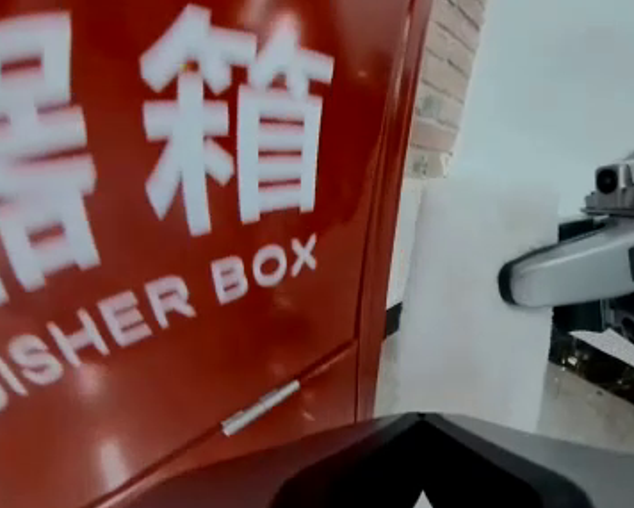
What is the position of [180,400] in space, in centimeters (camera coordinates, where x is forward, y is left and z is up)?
(8.1, 4.6, -4.4)

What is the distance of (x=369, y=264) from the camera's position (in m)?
0.122

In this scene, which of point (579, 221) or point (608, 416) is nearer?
point (579, 221)

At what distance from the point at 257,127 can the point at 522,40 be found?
70.4 cm

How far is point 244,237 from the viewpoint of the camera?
78 millimetres

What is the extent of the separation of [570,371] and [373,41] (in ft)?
2.402

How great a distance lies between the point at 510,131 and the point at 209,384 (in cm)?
66.9

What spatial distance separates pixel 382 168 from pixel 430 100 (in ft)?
1.626

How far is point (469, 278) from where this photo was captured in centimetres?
11.8

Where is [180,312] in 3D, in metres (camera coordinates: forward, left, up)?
(0.073, 0.037, -0.015)

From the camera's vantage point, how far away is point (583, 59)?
30.4 cm

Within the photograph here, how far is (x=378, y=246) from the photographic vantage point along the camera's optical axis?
0.397 feet

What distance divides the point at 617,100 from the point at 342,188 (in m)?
0.630

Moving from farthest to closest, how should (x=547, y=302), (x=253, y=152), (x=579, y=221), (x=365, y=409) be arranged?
1. (x=365, y=409)
2. (x=579, y=221)
3. (x=547, y=302)
4. (x=253, y=152)

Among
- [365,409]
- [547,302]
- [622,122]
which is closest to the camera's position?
[547,302]

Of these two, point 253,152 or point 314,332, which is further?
point 314,332

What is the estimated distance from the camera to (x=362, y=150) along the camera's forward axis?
0.302 ft

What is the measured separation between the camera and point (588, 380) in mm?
361

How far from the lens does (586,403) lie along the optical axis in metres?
0.316

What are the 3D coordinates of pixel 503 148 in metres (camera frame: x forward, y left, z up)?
(0.488, -0.395, 0.254)

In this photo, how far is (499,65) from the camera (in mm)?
452

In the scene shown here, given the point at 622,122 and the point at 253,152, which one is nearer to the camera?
the point at 253,152
